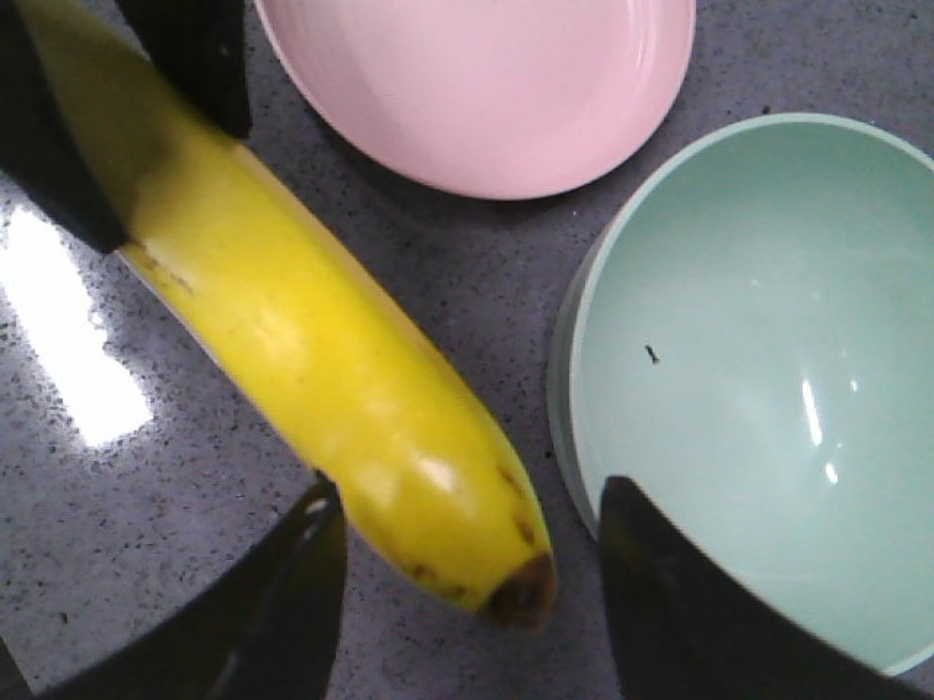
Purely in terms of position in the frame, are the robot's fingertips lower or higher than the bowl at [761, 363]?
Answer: lower
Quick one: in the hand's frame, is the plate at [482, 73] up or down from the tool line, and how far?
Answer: 6.8 cm up
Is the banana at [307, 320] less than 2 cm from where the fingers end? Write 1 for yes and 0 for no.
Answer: 0
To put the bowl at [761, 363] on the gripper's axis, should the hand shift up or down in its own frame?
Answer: down
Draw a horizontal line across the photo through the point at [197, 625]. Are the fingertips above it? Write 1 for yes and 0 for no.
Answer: 1
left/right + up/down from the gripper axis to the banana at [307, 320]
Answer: 3.4 cm to the left and 2.2 cm up
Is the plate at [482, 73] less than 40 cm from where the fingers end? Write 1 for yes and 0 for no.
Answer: 1
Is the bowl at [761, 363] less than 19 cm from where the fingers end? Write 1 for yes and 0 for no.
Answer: 0
